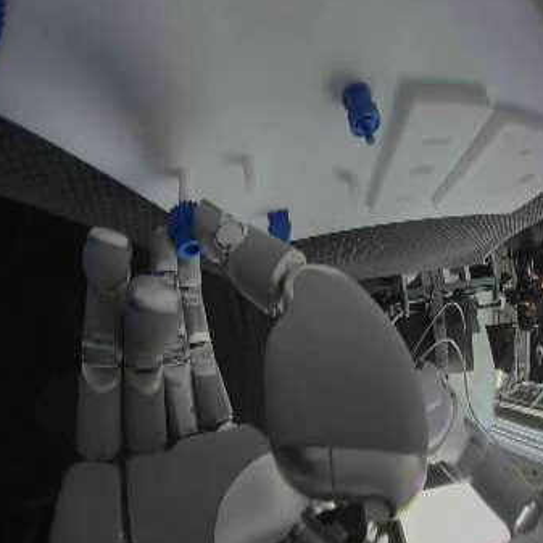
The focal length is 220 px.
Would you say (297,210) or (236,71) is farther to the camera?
(297,210)

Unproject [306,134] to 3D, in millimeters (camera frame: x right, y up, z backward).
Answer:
(20, 59, -111)

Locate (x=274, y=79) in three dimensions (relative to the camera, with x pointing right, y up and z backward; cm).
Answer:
(0.4, 6.4, -7.9)

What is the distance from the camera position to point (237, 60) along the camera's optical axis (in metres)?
0.069

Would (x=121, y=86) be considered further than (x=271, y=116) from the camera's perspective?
No

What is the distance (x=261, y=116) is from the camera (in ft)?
0.318

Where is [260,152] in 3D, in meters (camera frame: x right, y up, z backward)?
(-0.005, 0.055, -0.121)

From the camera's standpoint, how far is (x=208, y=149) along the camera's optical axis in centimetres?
11.1

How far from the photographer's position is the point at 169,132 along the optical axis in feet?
0.308

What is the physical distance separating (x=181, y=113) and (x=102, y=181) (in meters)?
0.075

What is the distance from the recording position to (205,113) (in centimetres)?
8.9

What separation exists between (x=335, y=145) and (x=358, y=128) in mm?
36

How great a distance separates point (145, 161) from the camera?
0.107 meters

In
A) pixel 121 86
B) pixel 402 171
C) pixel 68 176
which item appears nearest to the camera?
pixel 121 86

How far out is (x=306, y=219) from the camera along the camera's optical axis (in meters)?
0.215

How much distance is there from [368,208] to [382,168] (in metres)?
0.064

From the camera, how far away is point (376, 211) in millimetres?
202

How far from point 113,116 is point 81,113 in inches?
0.61

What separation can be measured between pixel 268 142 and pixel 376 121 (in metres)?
0.056

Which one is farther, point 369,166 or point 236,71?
point 369,166

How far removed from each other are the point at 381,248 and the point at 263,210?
0.785 ft

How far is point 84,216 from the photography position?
0.462ft

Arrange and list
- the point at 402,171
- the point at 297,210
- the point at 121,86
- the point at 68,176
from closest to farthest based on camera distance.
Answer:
the point at 121,86
the point at 68,176
the point at 402,171
the point at 297,210
